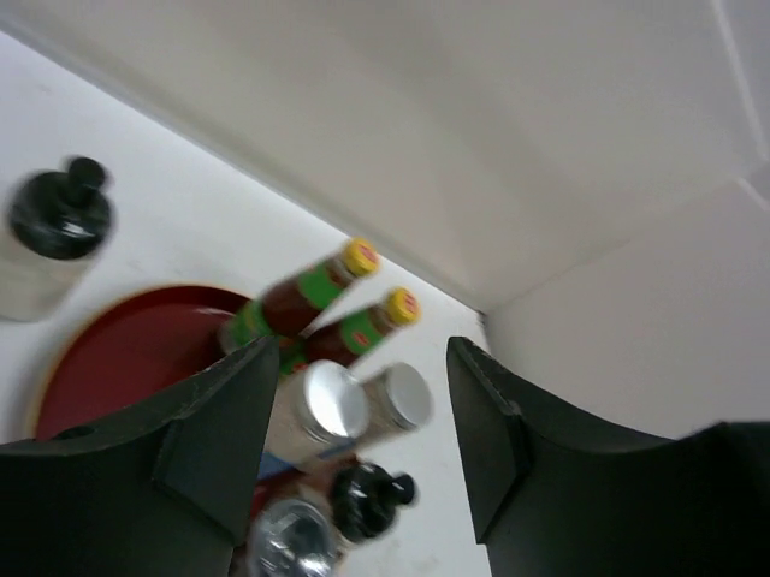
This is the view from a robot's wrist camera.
### Depth estimate for the red tray near (157, 339), please.
about 41.7 cm

### The red tray near (157, 339): left or right of the hand?
left

